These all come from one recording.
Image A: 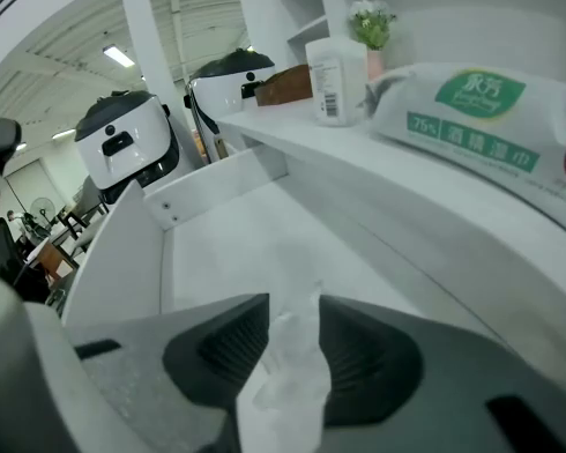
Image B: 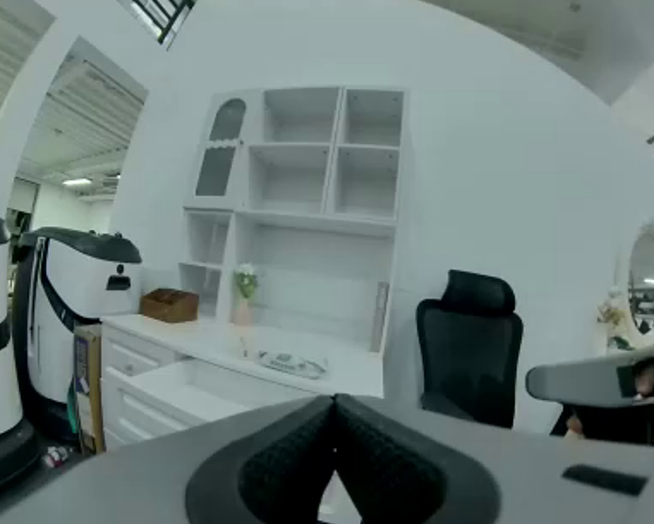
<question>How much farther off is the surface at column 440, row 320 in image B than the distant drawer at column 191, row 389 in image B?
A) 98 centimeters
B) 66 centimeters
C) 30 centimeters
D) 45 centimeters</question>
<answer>C)</answer>
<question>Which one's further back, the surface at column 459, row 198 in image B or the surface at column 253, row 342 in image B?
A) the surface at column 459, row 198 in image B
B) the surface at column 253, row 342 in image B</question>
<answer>A)</answer>
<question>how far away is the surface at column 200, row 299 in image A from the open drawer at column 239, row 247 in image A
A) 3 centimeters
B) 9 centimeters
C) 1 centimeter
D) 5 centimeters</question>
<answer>B)</answer>
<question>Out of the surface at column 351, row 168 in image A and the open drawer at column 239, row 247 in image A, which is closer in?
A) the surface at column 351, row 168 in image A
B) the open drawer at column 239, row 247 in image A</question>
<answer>A)</answer>
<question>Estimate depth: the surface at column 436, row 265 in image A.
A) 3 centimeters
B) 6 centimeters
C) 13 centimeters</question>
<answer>C)</answer>
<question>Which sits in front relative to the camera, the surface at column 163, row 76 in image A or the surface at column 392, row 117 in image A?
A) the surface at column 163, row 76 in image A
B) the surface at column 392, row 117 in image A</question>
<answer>B)</answer>
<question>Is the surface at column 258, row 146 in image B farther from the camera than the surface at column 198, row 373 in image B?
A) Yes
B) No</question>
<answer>A)</answer>
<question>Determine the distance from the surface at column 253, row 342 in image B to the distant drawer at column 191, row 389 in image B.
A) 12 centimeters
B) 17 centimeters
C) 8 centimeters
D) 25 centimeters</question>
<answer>D)</answer>
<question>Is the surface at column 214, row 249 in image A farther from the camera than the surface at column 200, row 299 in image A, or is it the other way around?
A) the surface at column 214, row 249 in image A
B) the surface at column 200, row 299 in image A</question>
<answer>A)</answer>
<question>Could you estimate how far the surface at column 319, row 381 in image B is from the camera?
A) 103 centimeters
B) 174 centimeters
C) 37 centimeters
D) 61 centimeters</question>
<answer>D)</answer>
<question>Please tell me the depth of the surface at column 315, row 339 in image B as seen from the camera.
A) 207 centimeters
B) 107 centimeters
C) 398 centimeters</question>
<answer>B)</answer>
